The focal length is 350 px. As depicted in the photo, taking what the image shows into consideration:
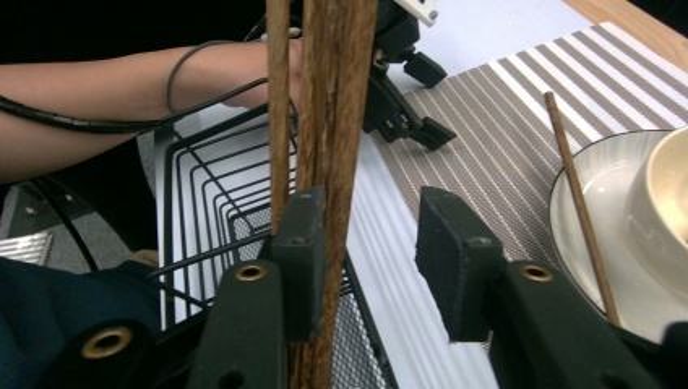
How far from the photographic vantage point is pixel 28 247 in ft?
3.728

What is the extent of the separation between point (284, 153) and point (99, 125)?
9.60 inches

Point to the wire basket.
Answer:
[211,211]

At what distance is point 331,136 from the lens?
0.110 m

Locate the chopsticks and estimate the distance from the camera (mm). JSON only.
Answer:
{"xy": [338, 98], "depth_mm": 102}

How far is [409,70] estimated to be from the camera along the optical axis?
354 mm

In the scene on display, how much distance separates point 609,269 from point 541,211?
6.1 centimetres

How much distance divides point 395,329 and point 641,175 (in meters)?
0.184

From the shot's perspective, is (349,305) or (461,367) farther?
(349,305)

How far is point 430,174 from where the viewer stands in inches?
12.46

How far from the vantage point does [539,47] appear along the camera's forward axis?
0.382m

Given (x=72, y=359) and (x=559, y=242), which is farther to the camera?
(x=559, y=242)

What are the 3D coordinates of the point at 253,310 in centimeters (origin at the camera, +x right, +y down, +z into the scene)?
(-1.5, 1.9, 5.9)

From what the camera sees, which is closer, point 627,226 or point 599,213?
point 627,226

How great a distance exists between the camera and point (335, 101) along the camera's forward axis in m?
0.106

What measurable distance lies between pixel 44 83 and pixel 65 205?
1153 millimetres

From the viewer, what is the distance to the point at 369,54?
0.096 meters

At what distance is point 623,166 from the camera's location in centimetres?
27.9

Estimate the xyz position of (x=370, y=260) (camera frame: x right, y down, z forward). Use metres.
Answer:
(0.022, 0.053, 0.281)
